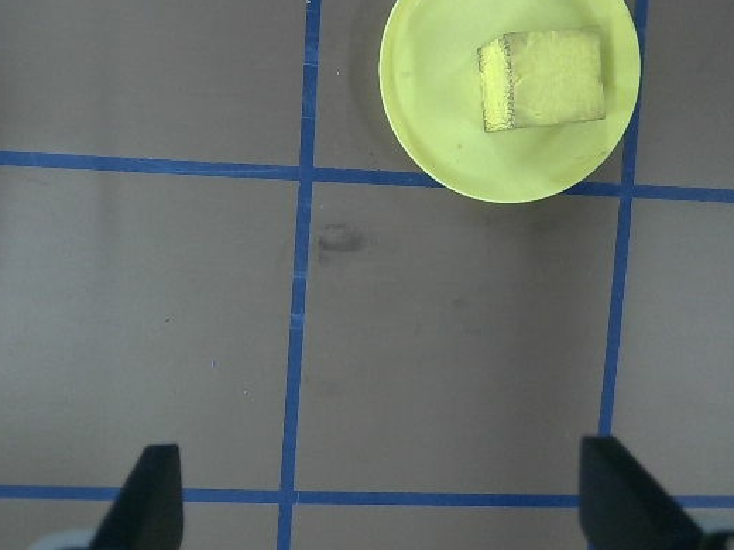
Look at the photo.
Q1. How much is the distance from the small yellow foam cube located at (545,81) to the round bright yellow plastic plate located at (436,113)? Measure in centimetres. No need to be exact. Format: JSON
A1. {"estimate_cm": 8}

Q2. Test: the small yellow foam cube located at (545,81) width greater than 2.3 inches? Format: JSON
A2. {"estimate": true}

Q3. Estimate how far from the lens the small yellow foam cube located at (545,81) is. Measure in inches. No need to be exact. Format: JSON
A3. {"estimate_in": 16}

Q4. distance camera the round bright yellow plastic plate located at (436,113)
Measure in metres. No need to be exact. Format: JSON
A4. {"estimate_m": 0.47}

